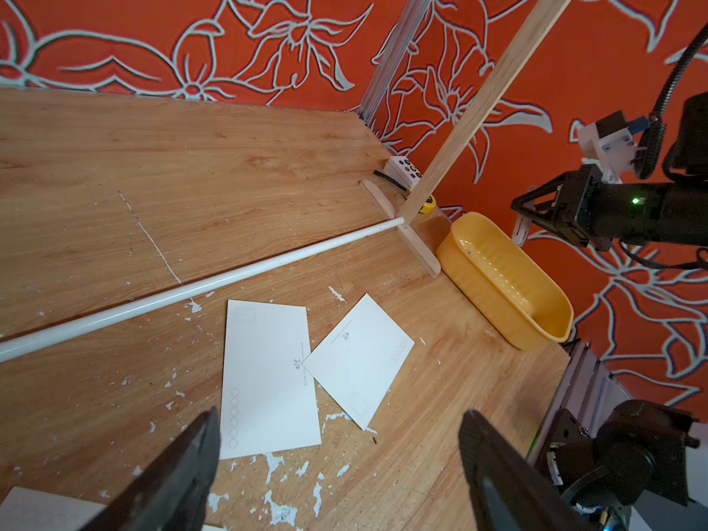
### State the distance between the gripper fingertips and the card seen at <356, 362>.
(A) 27.6 centimeters
(B) 18.0 centimeters
(A)

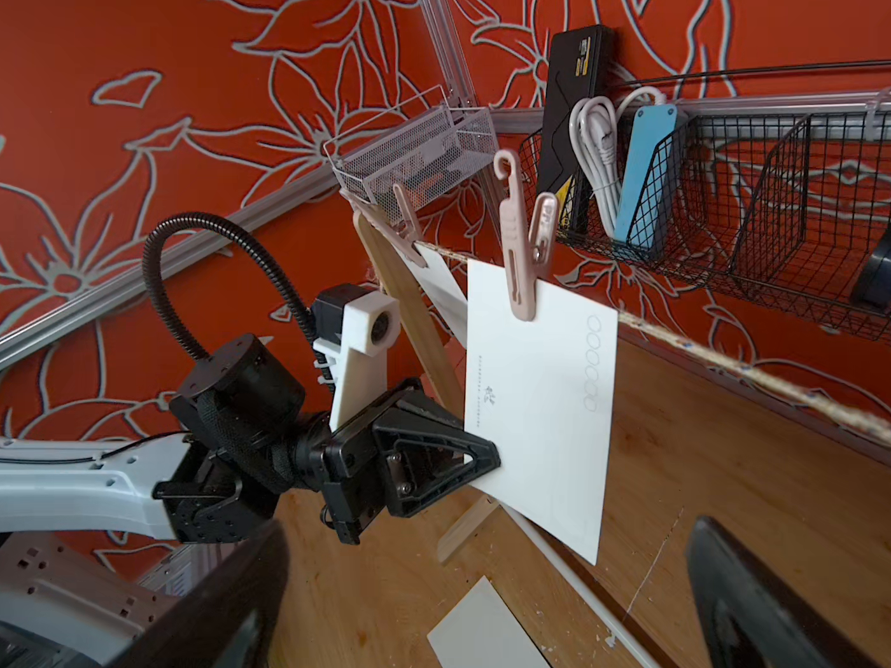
### State the distance between the gripper fingertips and the clothespeg seen at <526, 247>.
(A) 12.2 centimeters
(B) 19.8 centimeters
(C) 32.0 centimeters
(D) 51.7 centimeters
(A)

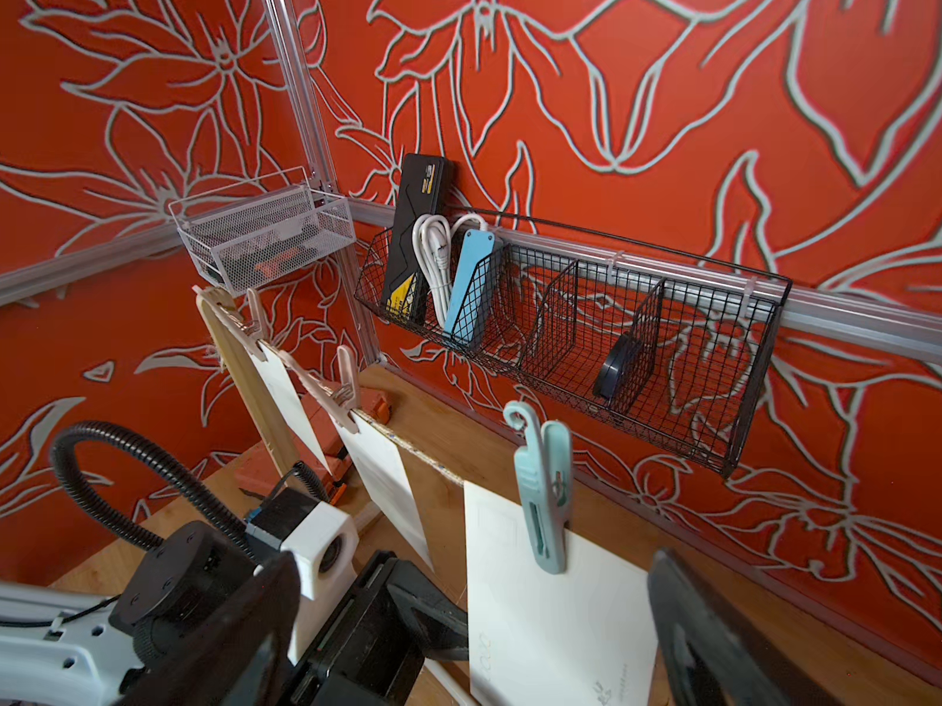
### State the distance between the gripper fingertips and the clothespeg seen at <544, 457>.
(A) 23.5 centimeters
(B) 7.1 centimeters
(C) 12.9 centimeters
(B)

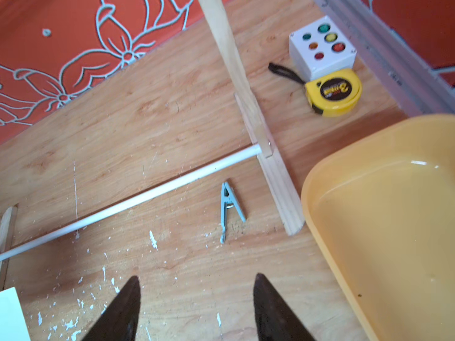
### State the distance between the gripper fingertips and the yellow tray seen at <400, 199>.
(A) 135.6 centimeters
(B) 25.2 centimeters
(C) 77.4 centimeters
(D) 44.2 centimeters
(B)

